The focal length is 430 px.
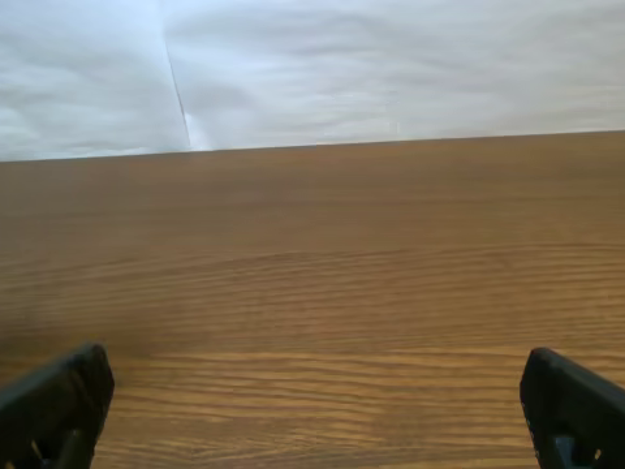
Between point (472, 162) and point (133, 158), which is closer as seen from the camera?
point (472, 162)

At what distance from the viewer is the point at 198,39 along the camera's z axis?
0.56m

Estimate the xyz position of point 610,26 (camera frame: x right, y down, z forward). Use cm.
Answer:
(37.1, -25.9, 52.8)

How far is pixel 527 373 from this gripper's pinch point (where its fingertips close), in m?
0.05

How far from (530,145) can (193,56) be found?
1.551 ft

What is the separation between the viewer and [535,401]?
9.1cm

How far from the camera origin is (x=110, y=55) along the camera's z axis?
1.904 ft

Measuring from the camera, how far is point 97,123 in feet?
2.09

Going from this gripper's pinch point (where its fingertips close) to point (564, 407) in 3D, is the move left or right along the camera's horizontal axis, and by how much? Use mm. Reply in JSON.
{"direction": "right", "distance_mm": 48}

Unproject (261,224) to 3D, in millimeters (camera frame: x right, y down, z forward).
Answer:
(-56, -11, 468)

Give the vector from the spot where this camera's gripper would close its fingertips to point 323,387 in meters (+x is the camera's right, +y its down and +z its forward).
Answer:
(0.007, 0.074, 0.193)

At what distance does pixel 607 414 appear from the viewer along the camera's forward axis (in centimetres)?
7.1

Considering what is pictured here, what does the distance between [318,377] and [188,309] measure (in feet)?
0.45

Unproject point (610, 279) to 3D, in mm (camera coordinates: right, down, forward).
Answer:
(251, 38, 356)

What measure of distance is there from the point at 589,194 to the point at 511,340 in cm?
25.3

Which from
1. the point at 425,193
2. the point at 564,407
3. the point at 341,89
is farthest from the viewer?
the point at 341,89

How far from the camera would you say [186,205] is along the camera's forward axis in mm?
516

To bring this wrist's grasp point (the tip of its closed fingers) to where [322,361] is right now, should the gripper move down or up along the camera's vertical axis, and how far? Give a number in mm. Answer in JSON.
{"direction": "down", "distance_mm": 61}

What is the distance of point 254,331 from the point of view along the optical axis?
1.115ft

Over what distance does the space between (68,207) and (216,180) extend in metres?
0.18

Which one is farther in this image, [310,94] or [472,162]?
[310,94]

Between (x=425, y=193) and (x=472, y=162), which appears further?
(x=472, y=162)

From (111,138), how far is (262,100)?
244 millimetres

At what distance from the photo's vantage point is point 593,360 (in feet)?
0.96

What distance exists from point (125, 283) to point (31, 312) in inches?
3.21

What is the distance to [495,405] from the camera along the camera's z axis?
27.0 centimetres

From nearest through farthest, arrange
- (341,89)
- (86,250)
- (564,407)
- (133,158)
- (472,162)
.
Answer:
1. (564,407)
2. (86,250)
3. (472,162)
4. (341,89)
5. (133,158)
